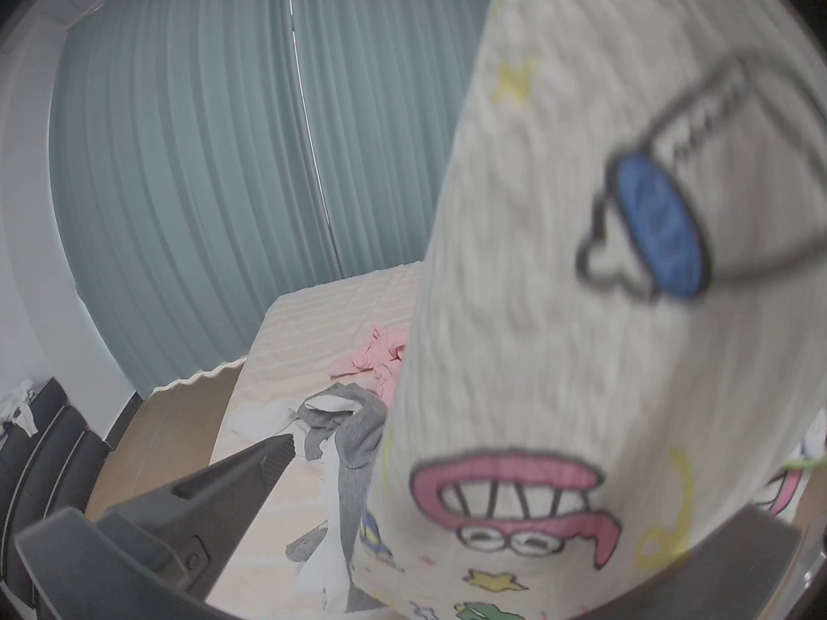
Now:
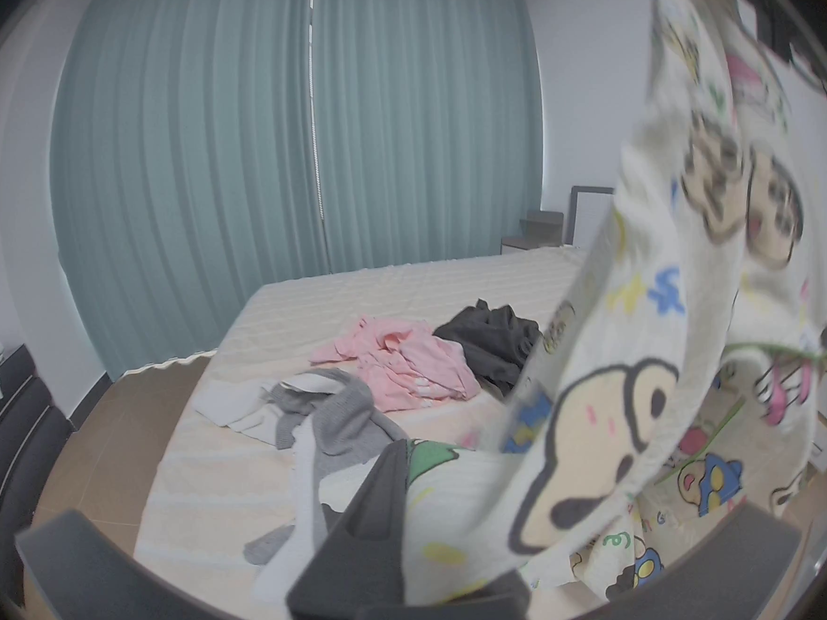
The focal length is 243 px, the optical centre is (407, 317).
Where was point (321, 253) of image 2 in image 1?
[331, 259]
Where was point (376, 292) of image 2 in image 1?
[387, 297]
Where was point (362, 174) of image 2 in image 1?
[363, 176]
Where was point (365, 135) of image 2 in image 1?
[362, 136]
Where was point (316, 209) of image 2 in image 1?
[322, 217]
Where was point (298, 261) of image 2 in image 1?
[310, 270]
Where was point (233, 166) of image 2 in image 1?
[235, 183]
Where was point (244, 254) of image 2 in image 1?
[257, 268]
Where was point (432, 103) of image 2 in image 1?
[426, 95]
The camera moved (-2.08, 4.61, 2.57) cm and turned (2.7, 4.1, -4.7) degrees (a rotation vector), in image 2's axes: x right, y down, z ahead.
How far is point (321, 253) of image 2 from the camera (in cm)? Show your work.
In image 1: (331, 259)
Lens distortion: small
With the camera's turn undone = (331, 259) rotated by (-2.7, -4.1, 4.7) degrees = (317, 263)
Disparity in y = 263 - 253 = 10 px
Pixels from centre = 263 - 317 = -54 px
Depth = (focal length · move down - pixels from centre · move ahead) / disparity = (243 · 4.61 - (-54) · 2.57) / 10 = (1120.23 - (-138.78)) / 10 = 1259.01 / 10 = 125.9 cm
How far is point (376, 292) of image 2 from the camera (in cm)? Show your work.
In image 1: (387, 297)
Lens distortion: small
With the camera's turn undone = (387, 297) rotated by (-2.7, -4.1, 4.7) degrees = (371, 306)
Disparity in y = 306 - 292 = 14 px
Pixels from centre = 306 - 317 = -11 px
Depth = (focal length · move down - pixels from centre · move ahead) / disparity = (243 · 4.61 - (-11) · 2.57) / 14 = (1120.23 - (-28.27)) / 14 = 1148.5 / 14 = 82.0 cm
